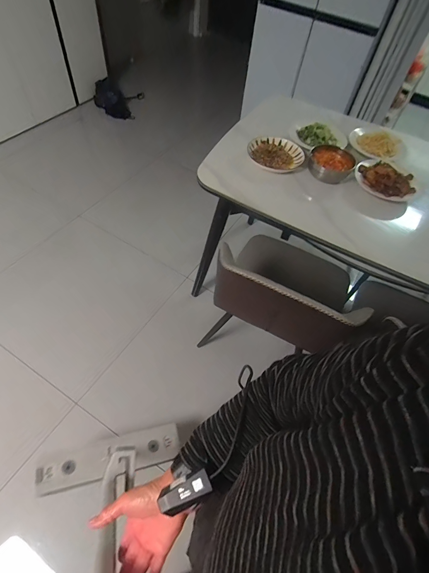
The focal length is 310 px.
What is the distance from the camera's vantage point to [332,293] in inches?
53.26

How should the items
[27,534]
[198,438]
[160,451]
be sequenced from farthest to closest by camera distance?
[27,534] > [160,451] > [198,438]

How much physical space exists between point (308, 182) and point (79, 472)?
1.205 metres

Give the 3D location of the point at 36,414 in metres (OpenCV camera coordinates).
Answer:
(-0.740, 0.532, 1.301)

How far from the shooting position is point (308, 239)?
970 mm

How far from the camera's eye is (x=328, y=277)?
131.8 centimetres

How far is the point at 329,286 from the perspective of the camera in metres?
1.343

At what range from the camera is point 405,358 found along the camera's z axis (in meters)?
0.201

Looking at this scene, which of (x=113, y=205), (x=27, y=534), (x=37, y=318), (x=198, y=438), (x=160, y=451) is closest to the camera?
(x=198, y=438)

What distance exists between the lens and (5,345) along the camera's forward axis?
56.08 inches

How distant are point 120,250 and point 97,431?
85.3 cm

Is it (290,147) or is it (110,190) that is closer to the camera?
(290,147)

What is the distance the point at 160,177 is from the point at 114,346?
1200 millimetres

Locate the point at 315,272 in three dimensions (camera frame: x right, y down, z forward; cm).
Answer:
(42.9, -6.1, 132.8)

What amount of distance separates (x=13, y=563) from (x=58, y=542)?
14.8 cm

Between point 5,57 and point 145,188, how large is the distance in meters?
1.189

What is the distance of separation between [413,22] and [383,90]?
0.502 metres

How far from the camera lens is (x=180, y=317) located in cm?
163.0

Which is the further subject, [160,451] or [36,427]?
[36,427]

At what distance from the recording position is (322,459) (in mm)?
216

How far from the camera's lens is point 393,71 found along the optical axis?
6.088 ft

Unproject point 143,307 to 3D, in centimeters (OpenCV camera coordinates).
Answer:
(-37.0, 11.1, 162.4)

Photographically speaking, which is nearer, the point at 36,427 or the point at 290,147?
the point at 290,147
